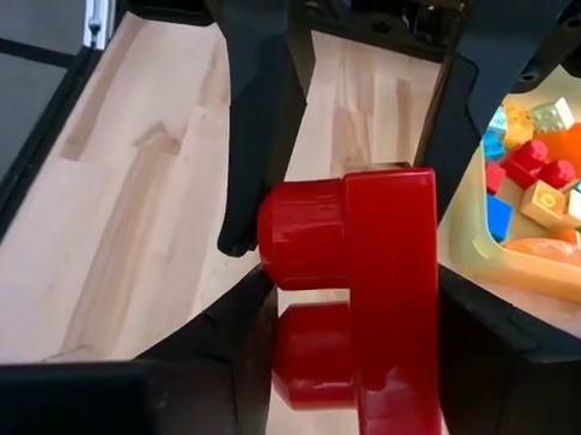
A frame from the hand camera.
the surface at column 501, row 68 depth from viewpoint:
3.2in
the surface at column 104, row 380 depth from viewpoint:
1.4in
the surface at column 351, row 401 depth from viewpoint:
3.6in
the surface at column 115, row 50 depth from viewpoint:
15.8in
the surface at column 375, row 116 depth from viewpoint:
16.3in
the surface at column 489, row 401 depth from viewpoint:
2.6in
